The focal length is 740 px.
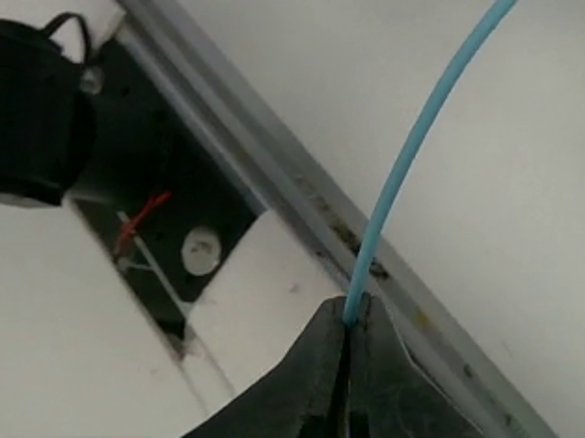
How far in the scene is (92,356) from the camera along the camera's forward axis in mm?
500

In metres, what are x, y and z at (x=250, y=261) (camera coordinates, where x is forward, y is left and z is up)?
(0.418, 0.022, -0.024)

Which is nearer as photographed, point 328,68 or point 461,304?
point 461,304

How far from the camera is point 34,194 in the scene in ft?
1.29

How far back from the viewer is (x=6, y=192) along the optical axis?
1.249 ft

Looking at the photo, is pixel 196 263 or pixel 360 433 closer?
pixel 360 433

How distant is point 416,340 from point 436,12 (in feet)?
0.54

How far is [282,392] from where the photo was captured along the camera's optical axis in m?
0.10

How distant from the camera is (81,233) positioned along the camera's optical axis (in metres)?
0.53

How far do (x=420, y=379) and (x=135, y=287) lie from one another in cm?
40.6

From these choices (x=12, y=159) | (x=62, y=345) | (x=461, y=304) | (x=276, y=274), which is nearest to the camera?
(x=461, y=304)

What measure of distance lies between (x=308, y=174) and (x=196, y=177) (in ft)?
0.26

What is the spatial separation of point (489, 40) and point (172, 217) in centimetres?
21.9

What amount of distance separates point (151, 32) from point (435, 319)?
0.950 feet

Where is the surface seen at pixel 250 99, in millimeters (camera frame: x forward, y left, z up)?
(442, 24, 70)

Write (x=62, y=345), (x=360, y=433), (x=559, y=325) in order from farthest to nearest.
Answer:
(x=62, y=345), (x=559, y=325), (x=360, y=433)

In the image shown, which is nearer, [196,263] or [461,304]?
[461,304]

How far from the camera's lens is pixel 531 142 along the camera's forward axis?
32.2cm

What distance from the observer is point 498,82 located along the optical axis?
0.34 meters

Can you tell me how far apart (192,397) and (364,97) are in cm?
19.8

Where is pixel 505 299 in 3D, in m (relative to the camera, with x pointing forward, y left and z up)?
(0.321, -0.095, -0.036)

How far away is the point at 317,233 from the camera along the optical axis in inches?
15.57

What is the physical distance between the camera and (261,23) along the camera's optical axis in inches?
17.49
